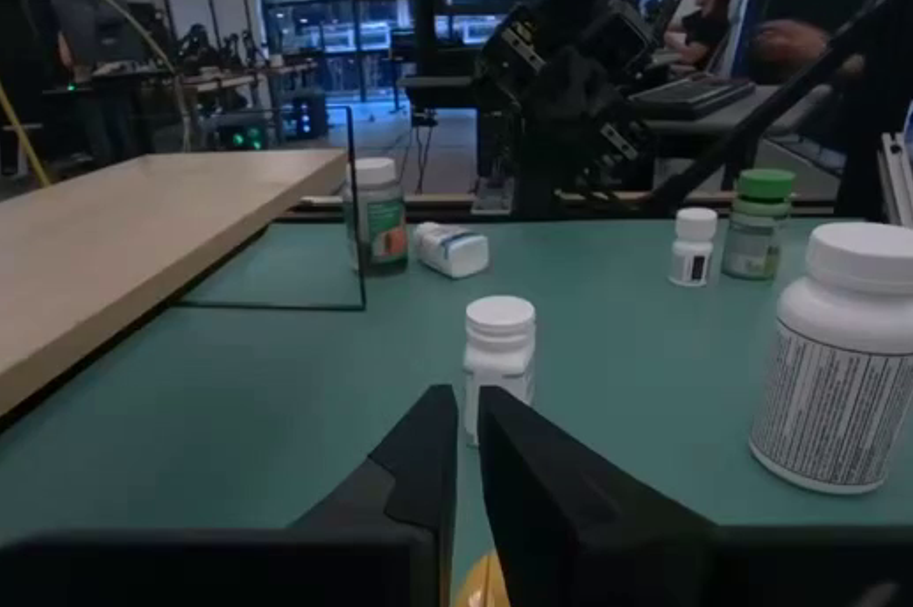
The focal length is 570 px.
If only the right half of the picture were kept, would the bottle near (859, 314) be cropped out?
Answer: no
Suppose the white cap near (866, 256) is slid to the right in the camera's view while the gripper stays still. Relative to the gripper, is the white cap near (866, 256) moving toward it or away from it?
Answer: away from it
